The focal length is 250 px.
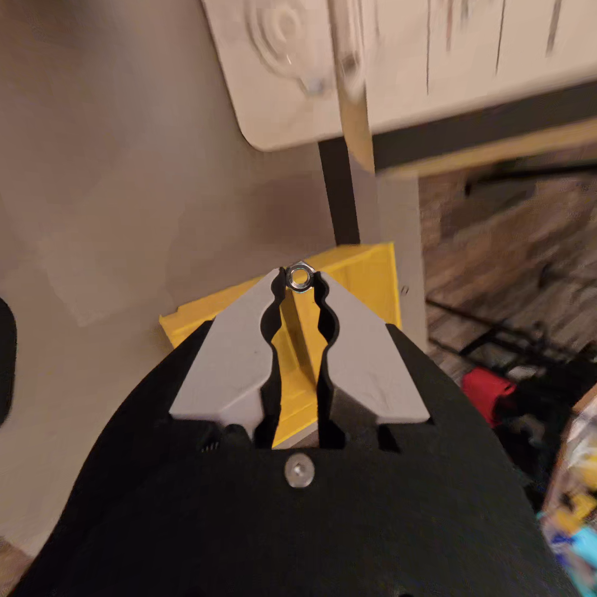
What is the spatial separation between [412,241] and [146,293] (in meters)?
0.45

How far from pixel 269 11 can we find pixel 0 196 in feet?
1.09

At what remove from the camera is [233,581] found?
0.04 meters

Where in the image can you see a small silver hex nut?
[300,278]

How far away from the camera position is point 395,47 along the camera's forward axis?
0.16 meters

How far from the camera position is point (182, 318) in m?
0.27

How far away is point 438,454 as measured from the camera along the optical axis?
0.06 metres

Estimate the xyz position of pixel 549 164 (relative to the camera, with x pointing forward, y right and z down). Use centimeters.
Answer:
(179.9, 180.3, -95.9)

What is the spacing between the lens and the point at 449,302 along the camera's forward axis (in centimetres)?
176.8

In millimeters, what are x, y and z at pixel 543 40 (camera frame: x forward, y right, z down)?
(147, 144, -151)

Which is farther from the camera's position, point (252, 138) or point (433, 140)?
point (252, 138)

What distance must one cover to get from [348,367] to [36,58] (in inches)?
14.41

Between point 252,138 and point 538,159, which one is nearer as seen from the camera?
point 252,138

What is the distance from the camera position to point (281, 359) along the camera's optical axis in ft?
1.39

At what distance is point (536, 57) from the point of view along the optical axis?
151 millimetres

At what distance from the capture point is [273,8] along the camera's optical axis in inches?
10.73

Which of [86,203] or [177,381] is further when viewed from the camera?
[86,203]

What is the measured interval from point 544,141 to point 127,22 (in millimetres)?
368
